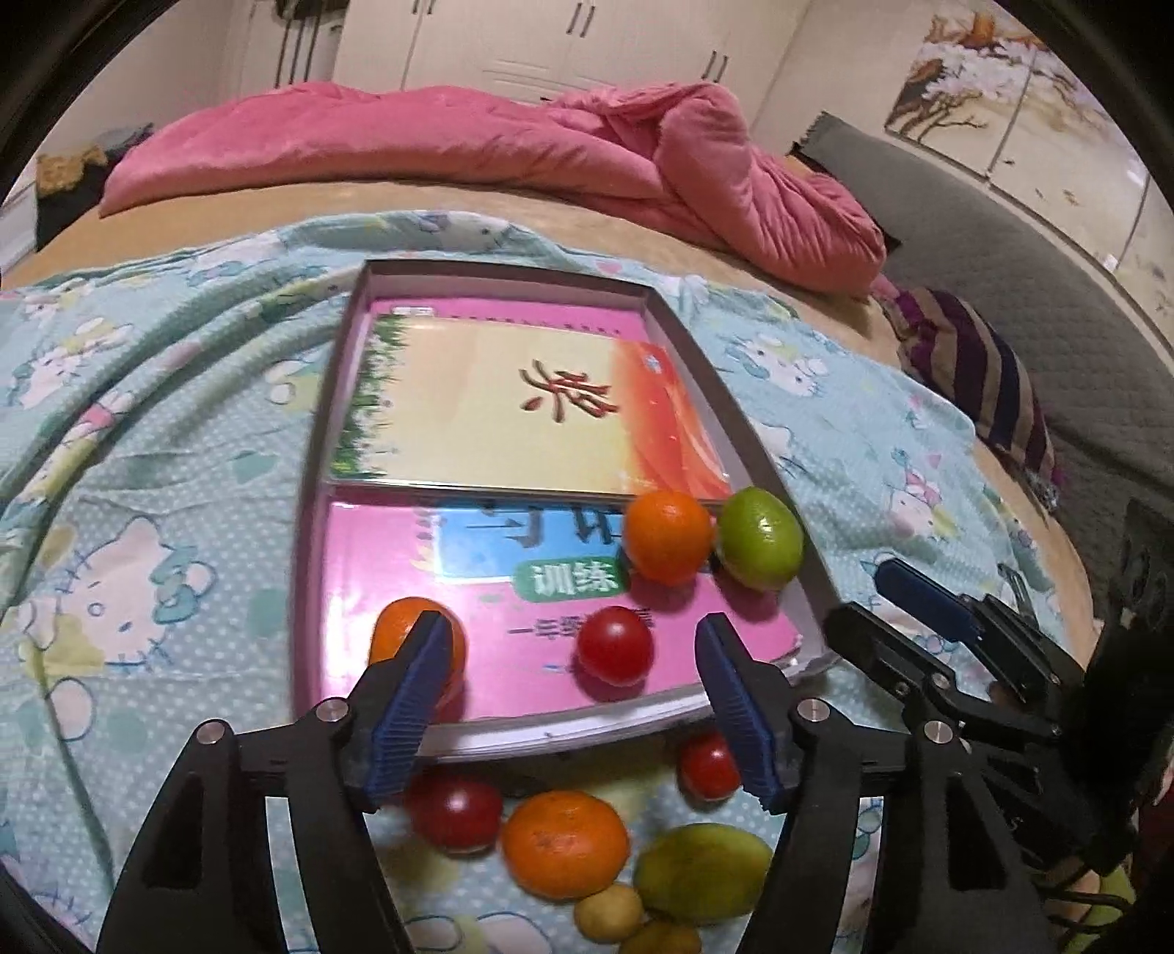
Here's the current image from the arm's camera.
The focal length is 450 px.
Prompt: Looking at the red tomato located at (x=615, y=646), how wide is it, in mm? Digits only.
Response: 30

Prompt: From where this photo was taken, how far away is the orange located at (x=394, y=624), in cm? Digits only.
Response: 13.1

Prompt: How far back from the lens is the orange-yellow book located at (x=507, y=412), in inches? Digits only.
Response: 9.0

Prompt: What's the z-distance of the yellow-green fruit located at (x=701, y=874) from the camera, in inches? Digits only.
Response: 4.2

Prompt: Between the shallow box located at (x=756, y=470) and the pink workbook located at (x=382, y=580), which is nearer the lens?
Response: pink workbook

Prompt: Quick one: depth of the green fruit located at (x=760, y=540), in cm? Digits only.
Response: 19.5

